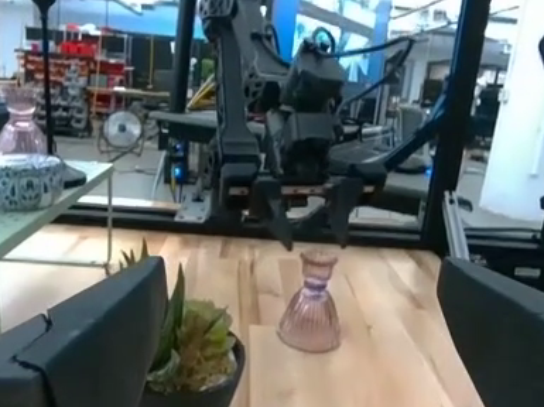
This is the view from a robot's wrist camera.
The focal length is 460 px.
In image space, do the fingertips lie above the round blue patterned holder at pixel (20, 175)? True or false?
false
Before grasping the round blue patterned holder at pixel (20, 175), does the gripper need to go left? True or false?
true
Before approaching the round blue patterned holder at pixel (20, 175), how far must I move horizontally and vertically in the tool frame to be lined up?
left: 22.1 centimeters / down: 6.3 centimeters
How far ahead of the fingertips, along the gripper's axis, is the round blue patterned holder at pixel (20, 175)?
27.8 centimeters
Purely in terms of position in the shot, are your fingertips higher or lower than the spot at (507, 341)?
higher
